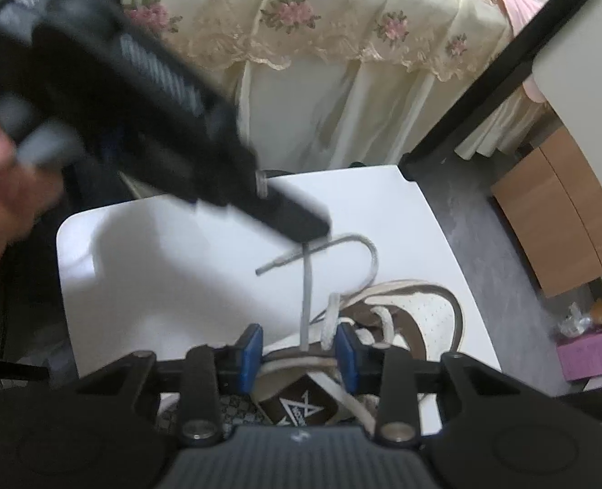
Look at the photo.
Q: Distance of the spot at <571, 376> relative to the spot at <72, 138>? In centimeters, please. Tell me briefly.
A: Taking depth into account, the spot at <72, 138> and the spot at <571, 376> are 127 cm apart.
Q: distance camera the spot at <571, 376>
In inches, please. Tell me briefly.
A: Looking through the camera, the spot at <571, 376> is about 30 in away.
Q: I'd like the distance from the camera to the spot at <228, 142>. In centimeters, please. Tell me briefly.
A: Relative to the camera, the spot at <228, 142> sits at a depth of 11 cm.
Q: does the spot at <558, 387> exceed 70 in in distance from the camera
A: nope
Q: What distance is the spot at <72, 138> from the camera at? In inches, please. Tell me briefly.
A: The spot at <72, 138> is at a depth of 4 in.
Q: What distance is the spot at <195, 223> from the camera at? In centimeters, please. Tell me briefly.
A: The estimated depth of the spot at <195, 223> from the camera is 28 cm.
